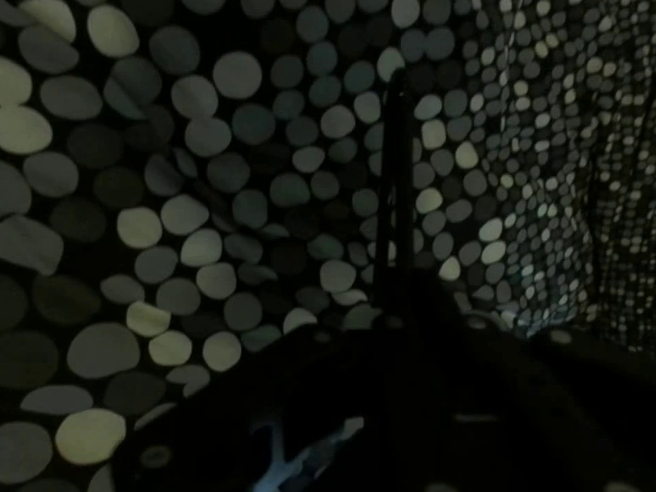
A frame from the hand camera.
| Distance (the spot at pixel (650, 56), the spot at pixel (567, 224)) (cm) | 16.0 |
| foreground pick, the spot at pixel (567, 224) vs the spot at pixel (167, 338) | spot at pixel (167, 338) |
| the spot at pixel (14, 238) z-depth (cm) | 29.2 |
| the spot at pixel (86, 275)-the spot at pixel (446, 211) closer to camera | spot at pixel (86, 275) |
